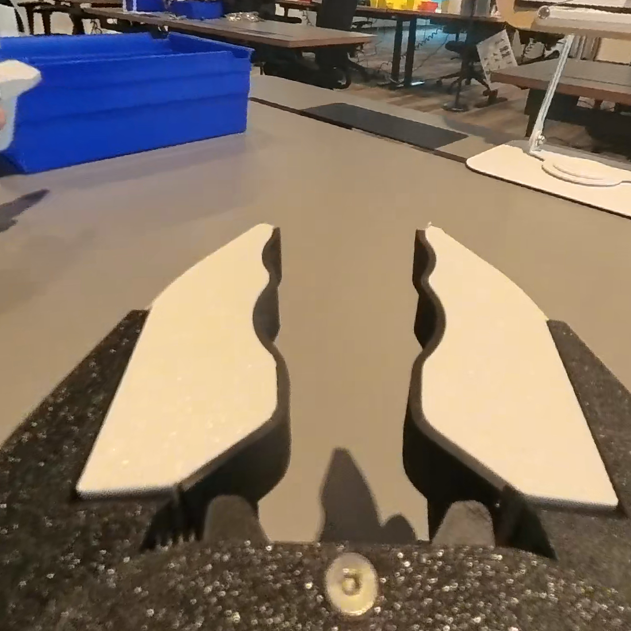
Which lies at the greater depth: point column 214, row 262 or the bench located at column 333, row 203?
Answer: bench located at column 333, row 203
Estimate the camera's range to point column 277, row 457. (in mm) Roughly is fine. Digits only.
Answer: 79
Check which of point column 348, row 99 and the white stand located at column 584, row 179 is farther from the camera.
Answer: point column 348, row 99
What distance is point column 223, row 220 from the camera at (mm)? Roughly is fine. Digits only.
Answer: 393
Point column 390, row 184 is how far from the camera (mm)? Roughly is fine. Digits only.
Answer: 467
Along the viewing direction, how far away is point column 27, row 563 (mm)? Roughly is fine. Digits only.
Answer: 60
Could you estimate how far point column 238, row 29 is from the camera (mm)? Roughly is fine. Digits only.
Answer: 2515
